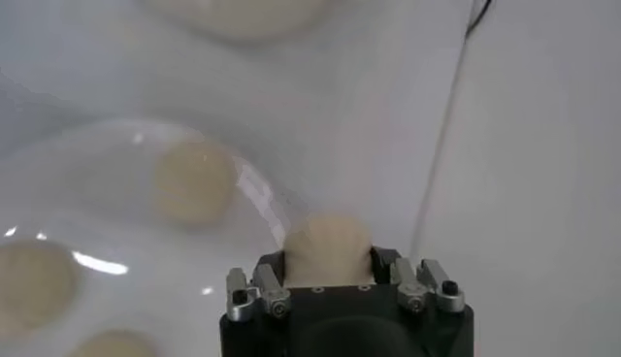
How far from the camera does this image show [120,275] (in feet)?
1.046

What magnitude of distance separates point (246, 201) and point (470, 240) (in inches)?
13.84

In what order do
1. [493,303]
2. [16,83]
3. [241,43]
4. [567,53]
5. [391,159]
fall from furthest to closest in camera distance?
[567,53] > [493,303] > [391,159] > [241,43] > [16,83]

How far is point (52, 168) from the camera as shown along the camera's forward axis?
0.298 m

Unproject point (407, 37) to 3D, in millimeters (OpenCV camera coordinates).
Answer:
(142, -223, 482)

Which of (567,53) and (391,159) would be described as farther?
(567,53)

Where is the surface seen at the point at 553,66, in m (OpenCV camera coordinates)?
(0.455, -0.224, 0.599)

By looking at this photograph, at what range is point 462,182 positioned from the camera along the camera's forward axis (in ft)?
1.631

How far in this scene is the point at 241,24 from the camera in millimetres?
386

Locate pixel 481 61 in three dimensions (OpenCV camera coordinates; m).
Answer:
(0.280, -0.205, 0.528)

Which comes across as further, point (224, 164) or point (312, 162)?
point (312, 162)

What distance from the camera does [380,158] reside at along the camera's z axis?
0.450m

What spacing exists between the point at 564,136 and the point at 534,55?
162 mm

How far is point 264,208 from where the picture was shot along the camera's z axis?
1.218ft

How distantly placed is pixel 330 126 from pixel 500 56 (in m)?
0.357

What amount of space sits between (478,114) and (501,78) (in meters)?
0.091

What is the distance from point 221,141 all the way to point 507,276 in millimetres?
495

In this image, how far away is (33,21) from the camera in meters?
0.308

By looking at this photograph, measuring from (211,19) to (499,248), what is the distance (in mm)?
538

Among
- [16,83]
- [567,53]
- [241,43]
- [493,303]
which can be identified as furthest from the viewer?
[567,53]

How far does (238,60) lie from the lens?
1.258ft

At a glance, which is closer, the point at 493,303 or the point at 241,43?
the point at 241,43

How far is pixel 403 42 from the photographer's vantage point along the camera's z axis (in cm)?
47.9
